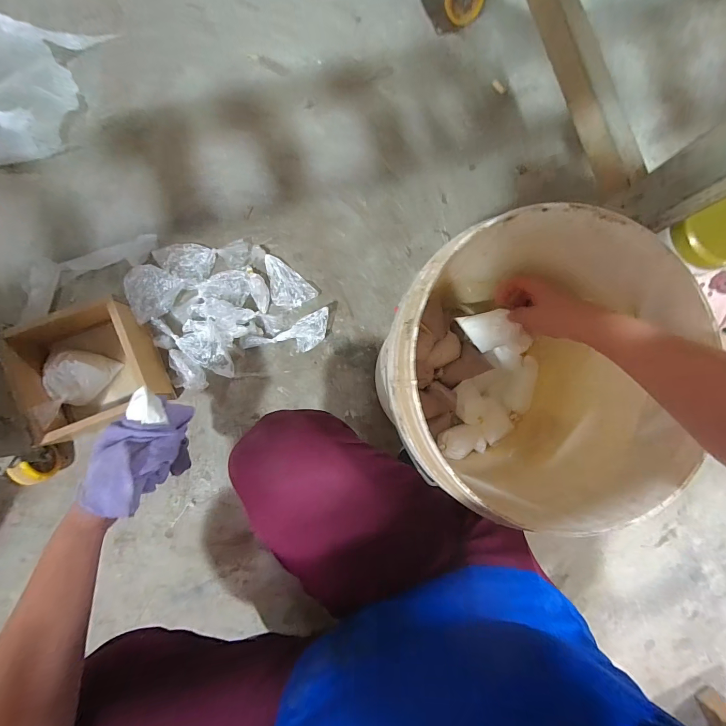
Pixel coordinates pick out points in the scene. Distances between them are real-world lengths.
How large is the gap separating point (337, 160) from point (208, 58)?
32.5cm

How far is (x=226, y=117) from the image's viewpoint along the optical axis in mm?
673

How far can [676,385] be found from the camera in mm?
292

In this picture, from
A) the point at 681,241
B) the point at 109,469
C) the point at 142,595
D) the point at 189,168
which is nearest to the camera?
the point at 109,469

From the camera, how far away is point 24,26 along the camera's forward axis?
606 millimetres

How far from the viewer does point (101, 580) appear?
58.2 centimetres

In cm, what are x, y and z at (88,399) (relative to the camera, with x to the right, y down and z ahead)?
(-46.1, 6.1, 58.2)

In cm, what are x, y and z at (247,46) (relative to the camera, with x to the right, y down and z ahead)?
(-23.1, -63.1, 69.2)

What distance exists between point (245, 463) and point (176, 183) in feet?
1.89

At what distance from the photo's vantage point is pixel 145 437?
16.01 inches

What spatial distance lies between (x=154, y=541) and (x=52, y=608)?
35.0 centimetres

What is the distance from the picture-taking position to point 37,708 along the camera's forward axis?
0.26 m

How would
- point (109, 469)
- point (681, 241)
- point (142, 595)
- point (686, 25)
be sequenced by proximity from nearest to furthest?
point (109, 469) < point (681, 241) < point (142, 595) < point (686, 25)

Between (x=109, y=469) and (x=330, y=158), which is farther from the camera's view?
(x=330, y=158)

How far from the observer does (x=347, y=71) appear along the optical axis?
686mm

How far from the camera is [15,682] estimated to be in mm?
257

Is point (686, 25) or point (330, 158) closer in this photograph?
point (330, 158)

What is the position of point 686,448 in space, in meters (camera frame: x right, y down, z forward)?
(0.307, 0.081, 0.329)

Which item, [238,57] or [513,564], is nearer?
[513,564]

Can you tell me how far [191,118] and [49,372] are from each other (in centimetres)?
52.6

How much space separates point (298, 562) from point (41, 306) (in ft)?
2.07

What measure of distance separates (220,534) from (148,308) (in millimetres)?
411

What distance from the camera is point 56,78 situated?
62.1 cm
